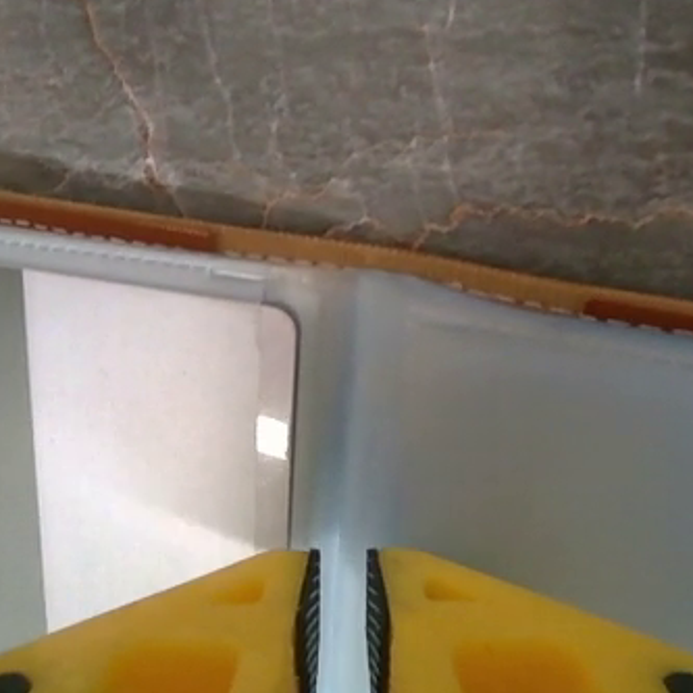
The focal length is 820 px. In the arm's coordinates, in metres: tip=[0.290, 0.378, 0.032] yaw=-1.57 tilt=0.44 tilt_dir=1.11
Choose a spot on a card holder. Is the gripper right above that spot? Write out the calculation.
Card holder: at (666, 452)
Going straight down, the gripper lands at: (364, 555)
Gap right in the picture ≈ 0.033 m
Gap up in the picture ≈ 0.019 m
Picture right, in the arm's axes = (cos(yaw), sin(yaw)) = (cos(-1.57), sin(-1.57)) = (0.001, -1.000)
Picture up, in the arm's axes = (-sin(yaw), cos(yaw)) = (1.000, 0.001)
Move = gap right × picture right + gap up × picture up = 0.033 × (0.001, -1.000) + 0.019 × (1.000, 0.001) = (0.019, -0.033) m
Target = tip + move = (0.290, 0.378) + (0.019, -0.033) = (0.309, 0.345) m
Length of the move = √(0.019² + (-0.033)²) = 0.038 m
Lined up (within 0.02 m)? 0.038 ≥ 0.02, so no
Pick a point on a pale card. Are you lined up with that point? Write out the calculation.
Pale card: at (146, 431)
Going straight down, the gripper lands at: (364, 555)
Gap right in the picture ≈ -0.028 m
Gap up in the picture ≈ 0.012 m
Picture right, in the arm's axes = (cos(yaw), sin(yaw)) = (cos(-1.57), sin(-1.57)) = (0.001, -1.000)
Picture up, in the arm's axes = (-sin(yaw), cos(yaw)) = (1.000, 0.001)
Move = gap right × picture right + gap up × picture up = -0.028 × (0.001, -1.000) + 0.012 × (1.000, 0.001) = (0.012, 0.028) m
Target = tip + move = (0.290, 0.378) + (0.012, 0.028) = (0.302, 0.406) m
Length of the move = √(0.012² + 0.028²) = 0.030 m
Lined up (within 0.02 m)? 0.030 ≥ 0.02, so no
